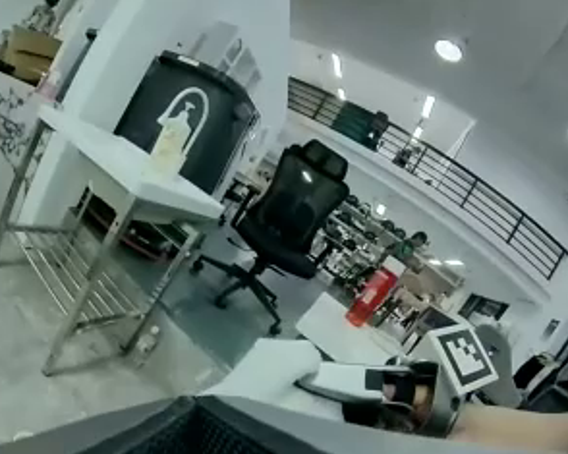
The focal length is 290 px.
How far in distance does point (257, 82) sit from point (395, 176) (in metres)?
3.951

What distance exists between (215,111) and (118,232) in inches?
36.64

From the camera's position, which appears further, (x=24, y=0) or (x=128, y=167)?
(x=24, y=0)

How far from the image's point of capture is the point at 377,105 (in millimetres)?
6987

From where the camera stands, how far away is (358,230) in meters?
6.565

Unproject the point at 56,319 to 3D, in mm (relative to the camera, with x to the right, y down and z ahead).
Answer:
(-962, 405, 966)

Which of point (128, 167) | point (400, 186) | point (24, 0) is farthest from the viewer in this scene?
point (400, 186)

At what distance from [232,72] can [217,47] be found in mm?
350

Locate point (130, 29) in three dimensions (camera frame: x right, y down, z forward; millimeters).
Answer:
(-661, -973, 1131)

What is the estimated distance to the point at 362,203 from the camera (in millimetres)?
6714

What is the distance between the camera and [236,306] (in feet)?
5.444

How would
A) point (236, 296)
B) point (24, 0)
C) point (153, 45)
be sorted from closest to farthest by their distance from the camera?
point (153, 45) → point (236, 296) → point (24, 0)

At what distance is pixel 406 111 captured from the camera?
6774 mm

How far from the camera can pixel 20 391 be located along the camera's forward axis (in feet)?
1.940

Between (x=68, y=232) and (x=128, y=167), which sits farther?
(x=68, y=232)

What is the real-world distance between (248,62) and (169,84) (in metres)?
2.049

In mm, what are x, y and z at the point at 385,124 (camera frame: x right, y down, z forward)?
(2382, -2324, 6815)

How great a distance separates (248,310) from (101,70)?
60.62 inches

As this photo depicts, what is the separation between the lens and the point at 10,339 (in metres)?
0.710

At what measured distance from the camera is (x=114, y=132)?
1428mm

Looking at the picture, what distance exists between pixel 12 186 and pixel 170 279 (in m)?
0.795

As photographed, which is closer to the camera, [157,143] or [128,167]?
[128,167]

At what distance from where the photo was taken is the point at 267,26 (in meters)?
3.302
